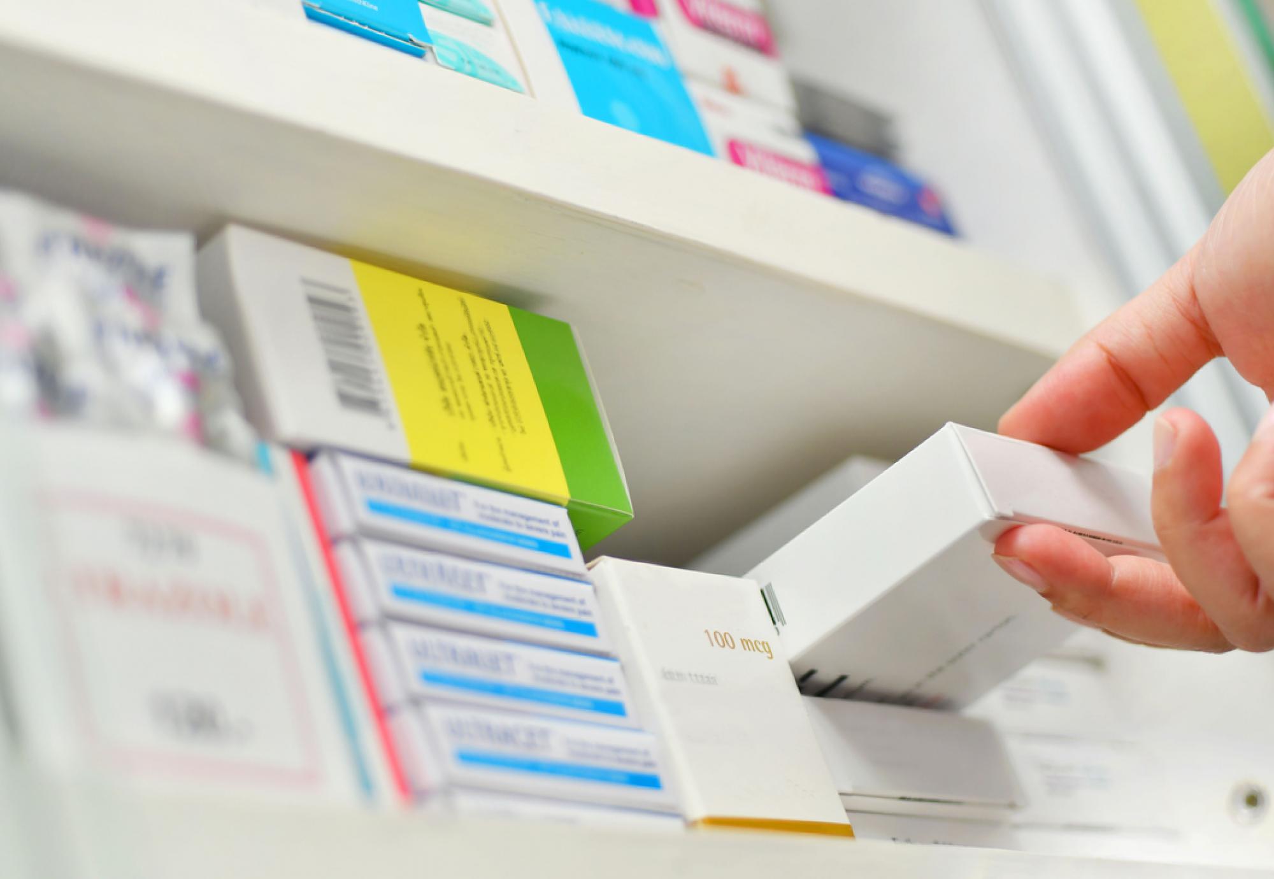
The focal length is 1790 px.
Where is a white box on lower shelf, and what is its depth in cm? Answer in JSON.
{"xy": [717, 698], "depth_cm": 32.5}
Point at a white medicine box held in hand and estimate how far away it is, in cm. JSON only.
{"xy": [940, 569], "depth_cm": 33.5}
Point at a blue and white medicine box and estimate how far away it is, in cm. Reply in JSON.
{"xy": [879, 185], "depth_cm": 50.0}
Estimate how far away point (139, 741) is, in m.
0.245
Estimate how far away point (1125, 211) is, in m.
0.468
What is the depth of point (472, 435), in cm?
32.1
